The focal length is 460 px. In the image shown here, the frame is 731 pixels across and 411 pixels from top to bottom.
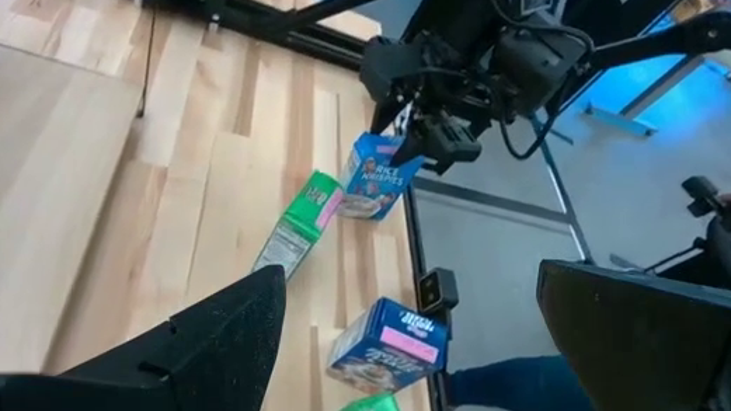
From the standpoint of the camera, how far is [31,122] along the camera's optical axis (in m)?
0.439

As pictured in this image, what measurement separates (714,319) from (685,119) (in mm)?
4852

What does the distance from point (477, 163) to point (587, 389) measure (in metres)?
2.375

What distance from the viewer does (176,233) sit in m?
0.493

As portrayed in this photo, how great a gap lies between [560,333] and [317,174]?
38.0 cm

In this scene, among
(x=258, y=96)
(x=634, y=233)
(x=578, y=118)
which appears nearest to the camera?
(x=258, y=96)

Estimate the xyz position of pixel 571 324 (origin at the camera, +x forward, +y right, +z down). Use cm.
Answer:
(9.2, 4.2, 2.4)

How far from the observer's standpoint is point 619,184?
114.92 inches

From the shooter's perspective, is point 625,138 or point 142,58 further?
point 625,138

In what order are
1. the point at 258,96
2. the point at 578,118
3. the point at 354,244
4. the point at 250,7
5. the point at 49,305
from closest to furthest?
the point at 49,305
the point at 354,244
the point at 258,96
the point at 250,7
the point at 578,118

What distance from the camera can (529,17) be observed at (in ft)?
1.315

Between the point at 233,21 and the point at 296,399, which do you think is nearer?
the point at 296,399

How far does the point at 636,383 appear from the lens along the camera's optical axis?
0.241 feet

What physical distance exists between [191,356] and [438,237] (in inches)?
75.63

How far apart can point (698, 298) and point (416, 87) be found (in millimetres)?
389

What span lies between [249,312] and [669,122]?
459.8 cm

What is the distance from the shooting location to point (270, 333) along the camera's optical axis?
96 millimetres

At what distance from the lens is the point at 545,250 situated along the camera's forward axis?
2.227 metres

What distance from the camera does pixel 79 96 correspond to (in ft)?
1.569

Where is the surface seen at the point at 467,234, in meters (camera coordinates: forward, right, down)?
(2.047, 0.461, 0.133)

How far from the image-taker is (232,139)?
59.9cm

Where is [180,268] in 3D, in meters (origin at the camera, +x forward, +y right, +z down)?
(0.473, -0.193, 0.066)

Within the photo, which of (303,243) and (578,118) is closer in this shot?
(303,243)
